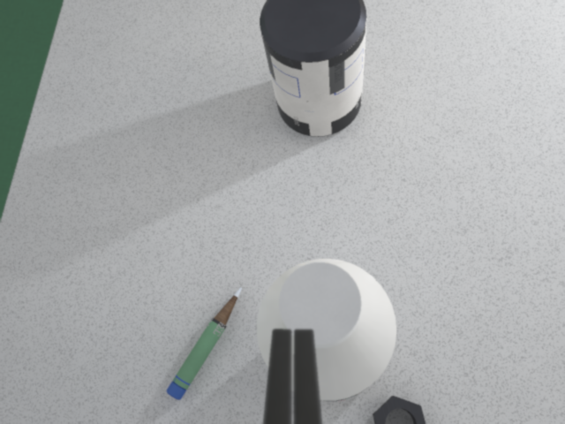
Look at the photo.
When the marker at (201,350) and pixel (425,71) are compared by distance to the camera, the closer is the marker at (201,350).
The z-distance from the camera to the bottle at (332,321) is 0.181 m.
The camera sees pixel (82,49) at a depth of 0.500 m.
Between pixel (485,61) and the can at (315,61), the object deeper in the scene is pixel (485,61).
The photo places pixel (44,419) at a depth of 0.378 m.
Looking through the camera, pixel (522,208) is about 0.394 m away.
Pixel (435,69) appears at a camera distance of 0.447 m.
